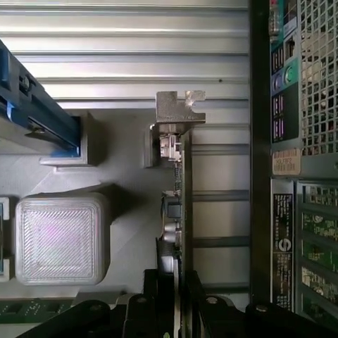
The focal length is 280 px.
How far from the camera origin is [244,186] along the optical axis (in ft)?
0.781

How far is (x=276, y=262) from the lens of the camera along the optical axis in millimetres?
220

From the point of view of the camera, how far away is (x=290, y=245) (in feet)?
0.723

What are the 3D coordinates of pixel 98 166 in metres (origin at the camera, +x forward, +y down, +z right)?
(0.220, -0.002, -0.057)

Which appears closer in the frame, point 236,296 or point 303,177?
point 303,177

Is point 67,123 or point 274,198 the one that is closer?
point 67,123

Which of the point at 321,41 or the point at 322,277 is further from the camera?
the point at 322,277

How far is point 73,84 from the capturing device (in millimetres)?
226

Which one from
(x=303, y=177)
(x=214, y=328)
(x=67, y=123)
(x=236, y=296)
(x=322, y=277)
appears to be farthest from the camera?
(x=236, y=296)

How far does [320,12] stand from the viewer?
6.51 inches

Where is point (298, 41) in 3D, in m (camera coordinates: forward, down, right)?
(0.187, -0.084, 0.084)

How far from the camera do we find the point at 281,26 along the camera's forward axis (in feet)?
0.680

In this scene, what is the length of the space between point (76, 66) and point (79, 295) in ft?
0.615

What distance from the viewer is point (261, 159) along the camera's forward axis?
22.3 cm

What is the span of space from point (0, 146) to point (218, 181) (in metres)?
0.165

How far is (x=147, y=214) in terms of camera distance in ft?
0.730

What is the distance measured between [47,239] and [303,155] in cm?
16.0

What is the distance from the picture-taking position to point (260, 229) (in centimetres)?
22.2

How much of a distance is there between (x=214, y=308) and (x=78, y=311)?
4.6cm

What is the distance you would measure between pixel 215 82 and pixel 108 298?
197mm

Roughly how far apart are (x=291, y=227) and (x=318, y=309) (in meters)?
0.065

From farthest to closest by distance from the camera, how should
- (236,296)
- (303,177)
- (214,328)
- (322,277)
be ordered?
(236,296), (322,277), (303,177), (214,328)

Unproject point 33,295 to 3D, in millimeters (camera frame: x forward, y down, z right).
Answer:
(210, 100, -107)
